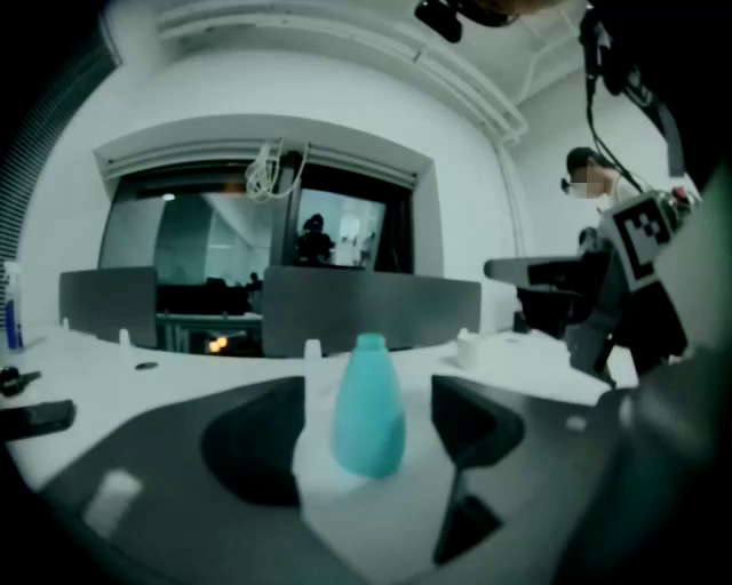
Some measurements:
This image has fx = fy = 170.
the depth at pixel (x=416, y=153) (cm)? 80.7 cm
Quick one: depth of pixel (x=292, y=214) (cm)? 80.0 cm
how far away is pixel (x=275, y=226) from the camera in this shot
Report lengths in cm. 74.0 cm
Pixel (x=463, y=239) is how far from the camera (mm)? 895 mm
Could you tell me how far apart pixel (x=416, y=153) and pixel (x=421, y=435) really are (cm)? 118.0 cm
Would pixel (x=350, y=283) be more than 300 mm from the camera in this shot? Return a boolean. true
